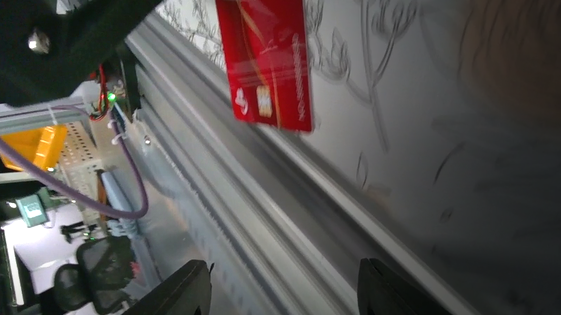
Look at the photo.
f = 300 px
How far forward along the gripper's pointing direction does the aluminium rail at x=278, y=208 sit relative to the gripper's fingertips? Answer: 4.5 centimetres.
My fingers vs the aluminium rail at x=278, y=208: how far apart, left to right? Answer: 0.5 centimetres to the left.
